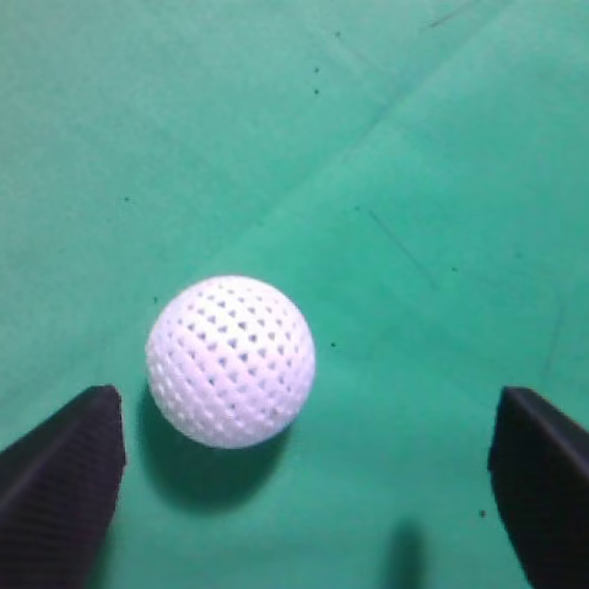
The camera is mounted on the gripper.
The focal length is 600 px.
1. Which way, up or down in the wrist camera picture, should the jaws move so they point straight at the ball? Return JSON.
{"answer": "up"}
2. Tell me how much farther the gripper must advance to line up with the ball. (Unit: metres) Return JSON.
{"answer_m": 0.010}
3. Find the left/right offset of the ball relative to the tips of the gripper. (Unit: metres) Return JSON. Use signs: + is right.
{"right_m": -0.017}
